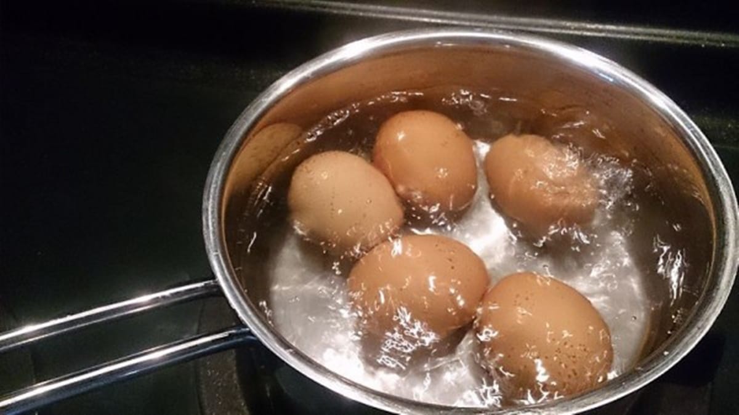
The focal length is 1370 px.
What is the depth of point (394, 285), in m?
0.542
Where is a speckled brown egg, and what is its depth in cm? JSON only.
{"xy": [417, 285], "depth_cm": 54.0}
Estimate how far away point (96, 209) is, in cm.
65.2
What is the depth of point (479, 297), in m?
0.552
